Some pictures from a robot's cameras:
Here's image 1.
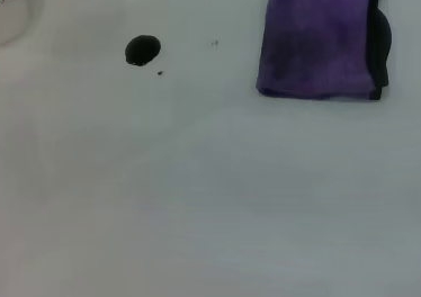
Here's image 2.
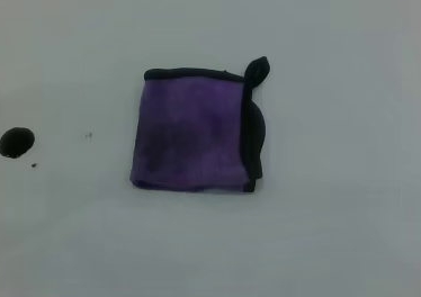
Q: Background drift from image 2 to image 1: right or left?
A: right
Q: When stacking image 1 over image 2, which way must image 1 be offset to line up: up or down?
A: down
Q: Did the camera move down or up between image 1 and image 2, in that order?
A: up
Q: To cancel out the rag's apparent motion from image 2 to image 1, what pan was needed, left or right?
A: right
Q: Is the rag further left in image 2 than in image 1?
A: yes
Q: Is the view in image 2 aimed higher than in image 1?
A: yes
